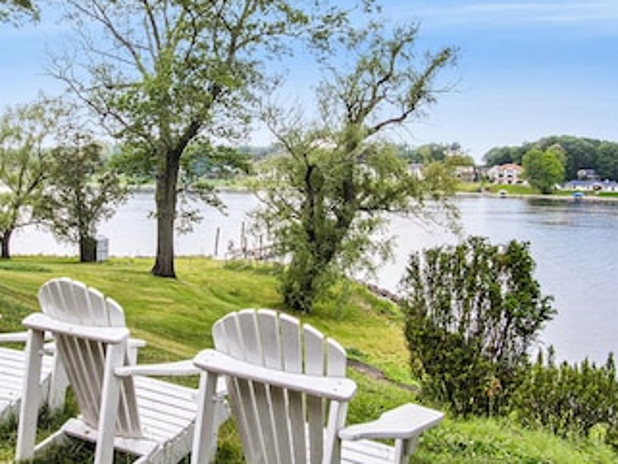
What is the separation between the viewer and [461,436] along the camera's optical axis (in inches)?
185

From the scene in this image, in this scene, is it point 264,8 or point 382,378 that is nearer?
point 382,378

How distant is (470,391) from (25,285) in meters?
8.85

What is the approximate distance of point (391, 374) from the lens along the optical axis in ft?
39.0

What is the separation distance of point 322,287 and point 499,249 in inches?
439

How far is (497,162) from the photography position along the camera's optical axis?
80204 millimetres

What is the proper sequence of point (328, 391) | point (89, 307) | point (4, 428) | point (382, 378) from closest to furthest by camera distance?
point (328, 391) → point (89, 307) → point (4, 428) → point (382, 378)

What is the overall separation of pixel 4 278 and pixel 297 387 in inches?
488

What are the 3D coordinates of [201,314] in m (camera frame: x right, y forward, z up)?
(-2.40, 13.53, -1.81)

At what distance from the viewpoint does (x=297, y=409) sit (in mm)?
2172

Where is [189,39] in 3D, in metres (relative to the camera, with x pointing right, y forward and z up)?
(-3.58, 18.00, 5.77)

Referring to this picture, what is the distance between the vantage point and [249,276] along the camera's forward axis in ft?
81.3

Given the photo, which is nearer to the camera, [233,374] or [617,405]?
[233,374]

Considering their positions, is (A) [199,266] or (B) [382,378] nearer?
(B) [382,378]

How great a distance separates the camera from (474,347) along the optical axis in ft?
24.1

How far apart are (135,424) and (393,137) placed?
16.1 meters

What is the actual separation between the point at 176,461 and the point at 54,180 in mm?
23146

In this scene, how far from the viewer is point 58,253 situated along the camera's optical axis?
1073 inches

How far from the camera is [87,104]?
19.1 m

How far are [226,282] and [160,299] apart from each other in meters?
8.19

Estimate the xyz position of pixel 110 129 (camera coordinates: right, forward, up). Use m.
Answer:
(-6.34, 18.98, 3.26)

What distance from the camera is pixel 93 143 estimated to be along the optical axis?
941 inches

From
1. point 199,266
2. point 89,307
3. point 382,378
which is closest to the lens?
point 89,307
